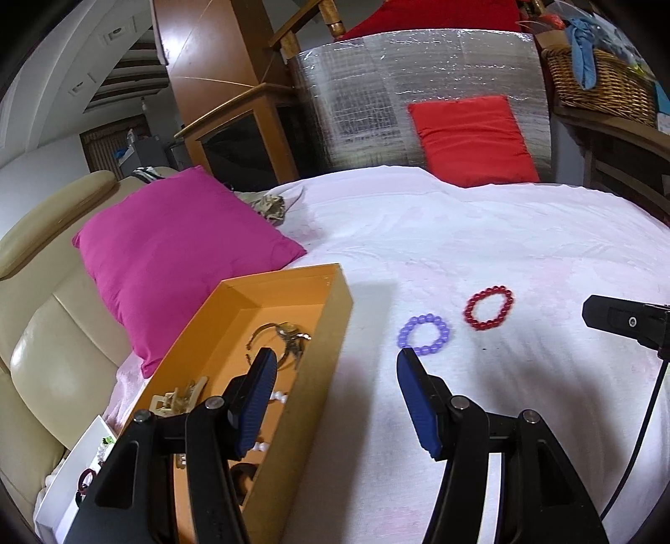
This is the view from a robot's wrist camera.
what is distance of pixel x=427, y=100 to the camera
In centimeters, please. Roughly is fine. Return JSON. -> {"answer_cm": 73}
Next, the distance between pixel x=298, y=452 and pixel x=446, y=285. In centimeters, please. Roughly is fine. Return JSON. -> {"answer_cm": 26}
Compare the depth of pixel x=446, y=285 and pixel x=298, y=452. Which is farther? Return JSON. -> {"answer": "pixel x=446, y=285"}
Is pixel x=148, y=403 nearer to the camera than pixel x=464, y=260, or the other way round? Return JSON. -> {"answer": "pixel x=148, y=403"}
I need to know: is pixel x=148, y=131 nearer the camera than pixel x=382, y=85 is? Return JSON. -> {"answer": false}
